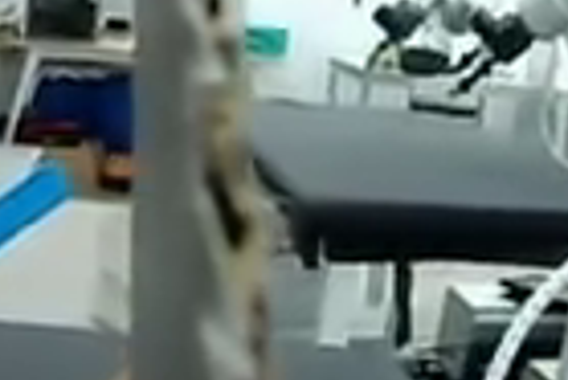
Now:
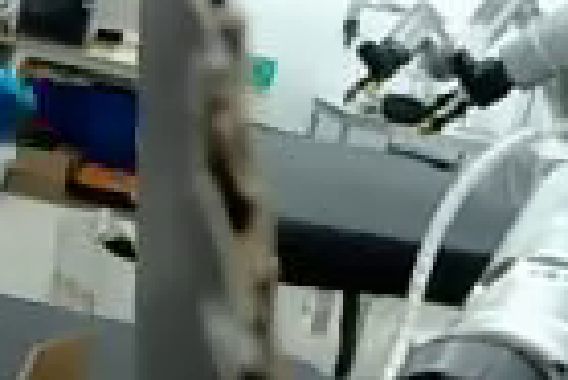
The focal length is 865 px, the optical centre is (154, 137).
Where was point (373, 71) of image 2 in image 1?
[391, 34]
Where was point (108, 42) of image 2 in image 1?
[117, 32]
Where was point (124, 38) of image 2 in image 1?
[130, 33]
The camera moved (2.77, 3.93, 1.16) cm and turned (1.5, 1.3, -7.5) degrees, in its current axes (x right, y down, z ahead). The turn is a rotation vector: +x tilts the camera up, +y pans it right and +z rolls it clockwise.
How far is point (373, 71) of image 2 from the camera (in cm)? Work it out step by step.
Same point in image 1: (391, 34)
Lens distortion: too large to triangulate
Depth by eye: about 216.3 cm
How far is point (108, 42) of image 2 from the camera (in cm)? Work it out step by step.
Same point in image 1: (117, 32)
Lens distortion: small
Without the rotation = (117, 32) rotated by (-1.5, -1.3, 7.5) degrees = (110, 50)
Disparity in y = 50 - 42 = 8 px, too small to triangulate
Depth by eye: about 465.9 cm
